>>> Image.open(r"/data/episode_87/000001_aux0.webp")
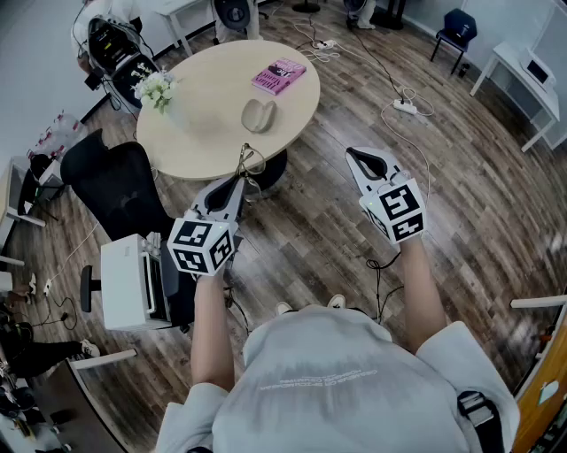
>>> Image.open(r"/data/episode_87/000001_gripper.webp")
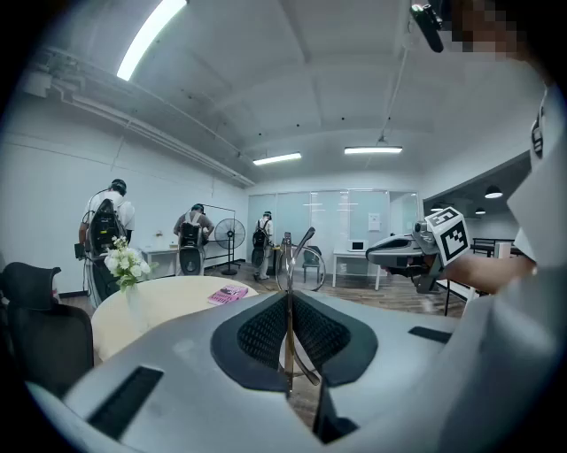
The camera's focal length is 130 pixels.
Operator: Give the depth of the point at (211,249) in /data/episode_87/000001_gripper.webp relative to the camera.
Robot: 3.38 meters
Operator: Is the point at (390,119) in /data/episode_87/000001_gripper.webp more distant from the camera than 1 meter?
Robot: Yes
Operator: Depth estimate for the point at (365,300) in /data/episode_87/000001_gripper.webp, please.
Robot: 1.93 meters
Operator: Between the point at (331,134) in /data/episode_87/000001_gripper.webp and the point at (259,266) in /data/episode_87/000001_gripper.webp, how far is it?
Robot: 3.49 meters
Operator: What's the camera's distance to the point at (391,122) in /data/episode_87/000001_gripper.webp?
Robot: 2.01 meters
